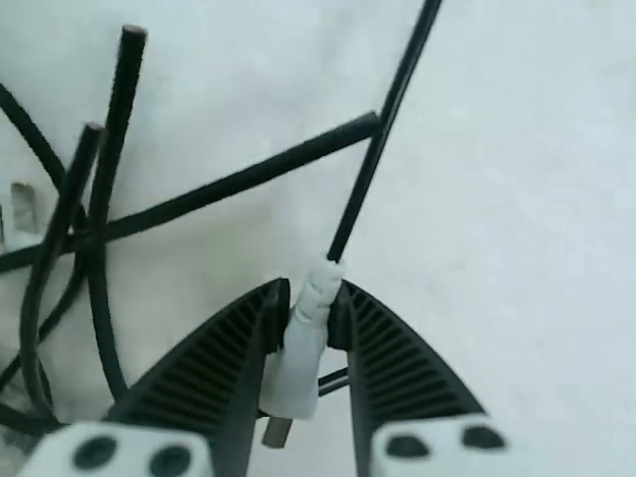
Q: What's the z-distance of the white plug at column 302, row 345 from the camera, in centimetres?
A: 12.7 cm
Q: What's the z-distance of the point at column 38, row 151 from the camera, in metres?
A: 0.131 m
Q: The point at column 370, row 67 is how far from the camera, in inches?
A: 4.6 in
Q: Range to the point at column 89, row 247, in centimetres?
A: 14.0 cm
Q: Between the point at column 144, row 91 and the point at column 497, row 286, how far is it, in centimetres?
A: 11.8 cm
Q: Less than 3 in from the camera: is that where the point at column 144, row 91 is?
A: no
